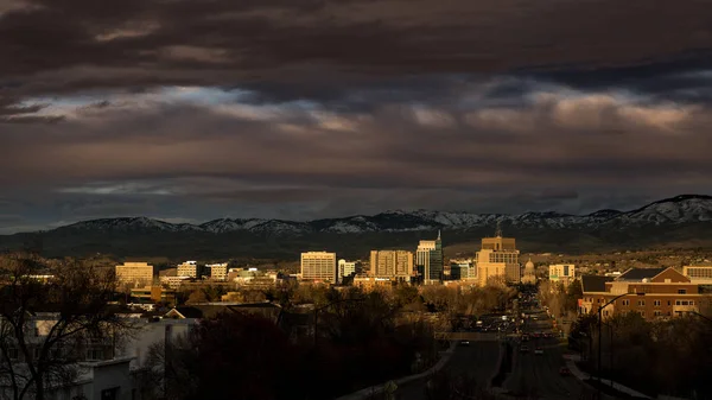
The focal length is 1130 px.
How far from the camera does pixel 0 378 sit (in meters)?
67.5

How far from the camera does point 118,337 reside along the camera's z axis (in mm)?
74500

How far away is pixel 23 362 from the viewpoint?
74.8 meters

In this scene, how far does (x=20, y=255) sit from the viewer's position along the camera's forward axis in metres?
67.3

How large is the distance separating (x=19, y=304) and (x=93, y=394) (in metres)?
8.99

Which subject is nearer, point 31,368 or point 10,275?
point 31,368

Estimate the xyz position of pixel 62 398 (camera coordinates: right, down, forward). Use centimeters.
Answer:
(-1740, 1174, 6700)

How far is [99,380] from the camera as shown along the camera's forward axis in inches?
2844

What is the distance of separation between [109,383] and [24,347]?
54.9ft

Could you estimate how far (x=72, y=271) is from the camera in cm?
7662

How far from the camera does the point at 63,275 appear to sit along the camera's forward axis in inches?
2904

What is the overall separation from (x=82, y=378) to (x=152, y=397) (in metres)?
9.23

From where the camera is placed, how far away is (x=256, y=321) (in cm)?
7931

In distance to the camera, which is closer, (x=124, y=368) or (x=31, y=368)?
(x=31, y=368)

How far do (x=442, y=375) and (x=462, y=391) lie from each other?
334cm

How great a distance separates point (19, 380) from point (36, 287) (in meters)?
7.95

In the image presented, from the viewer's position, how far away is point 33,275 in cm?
6844

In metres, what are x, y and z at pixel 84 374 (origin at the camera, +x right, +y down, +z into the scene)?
(-17.03, 10.95, 71.00)

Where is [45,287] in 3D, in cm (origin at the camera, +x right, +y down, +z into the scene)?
(-1870, 529, 6812)

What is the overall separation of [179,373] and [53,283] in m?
11.5
